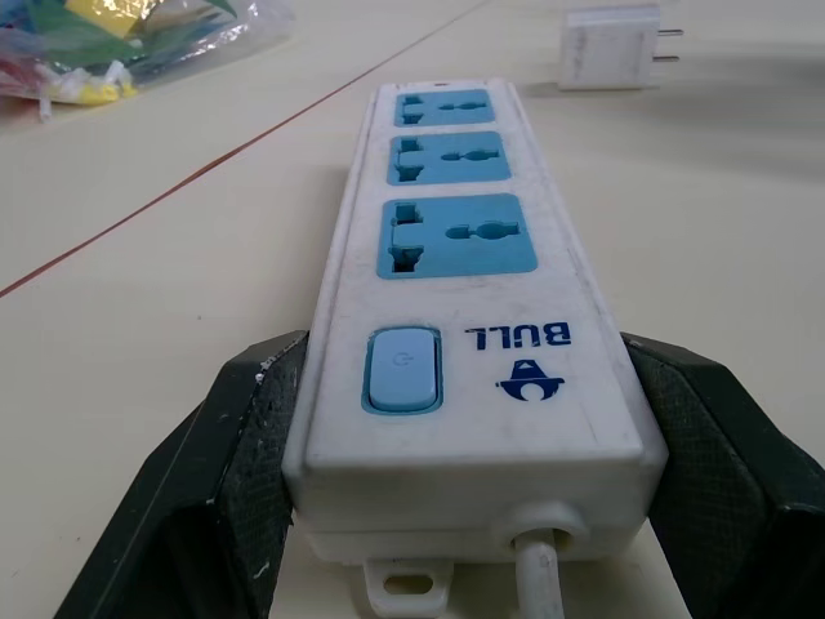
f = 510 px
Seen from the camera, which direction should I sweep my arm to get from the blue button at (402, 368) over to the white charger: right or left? Right
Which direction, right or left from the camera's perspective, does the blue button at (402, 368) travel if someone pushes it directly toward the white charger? Right
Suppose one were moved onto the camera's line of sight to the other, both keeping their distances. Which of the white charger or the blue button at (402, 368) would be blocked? The white charger
